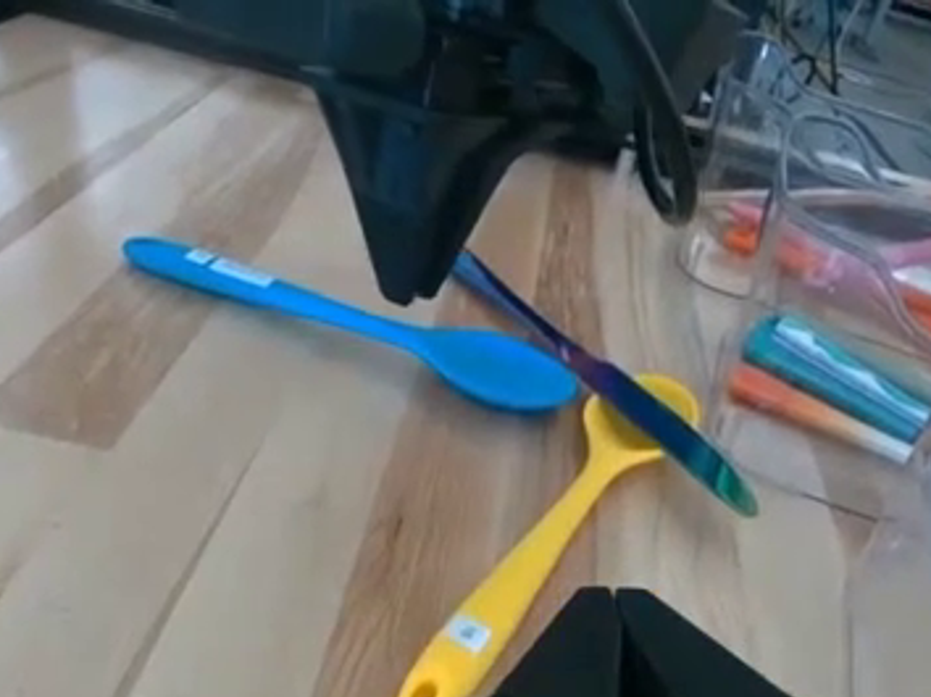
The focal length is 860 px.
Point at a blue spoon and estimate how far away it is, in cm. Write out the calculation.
Position in the image: (490, 364)
Opposite edges: (124, 246), (575, 396)
Apparent size = √((575 - 124)² + (396 - 246)²) = 475 px
True size ≈ 20.0 cm
Distance = focal length · true size / apparent size = 860 · 20.0 / 475 = 36.2 cm
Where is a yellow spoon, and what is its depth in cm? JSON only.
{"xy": [466, 645], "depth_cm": 24.1}
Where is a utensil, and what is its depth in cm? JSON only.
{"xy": [606, 380], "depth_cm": 35.2}
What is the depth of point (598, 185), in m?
0.57
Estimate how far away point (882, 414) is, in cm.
40.0
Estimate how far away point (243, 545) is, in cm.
26.2
